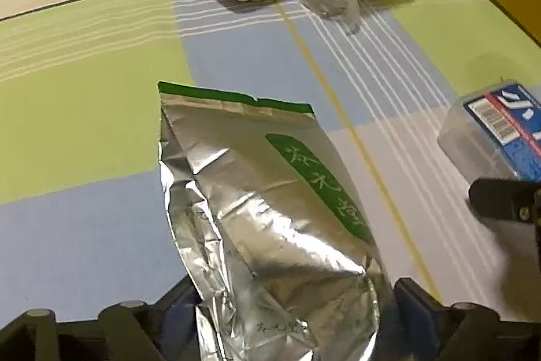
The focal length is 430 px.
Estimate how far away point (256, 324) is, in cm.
12.4
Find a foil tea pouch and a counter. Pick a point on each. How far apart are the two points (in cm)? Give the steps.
Foil tea pouch: pixel (269, 228), depth ≈ 13.1 cm
Counter: pixel (44, 102), depth ≈ 21.2 cm
Offset across the image ≈ 14.9 cm
Depth offset = 21.2 − 13.1 = 8.1 cm
Distance = √(offset across the image² + depth offset²) = √(14.9² + 8.1²) = 17.0 cm
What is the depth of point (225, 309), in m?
0.128
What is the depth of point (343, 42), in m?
0.259
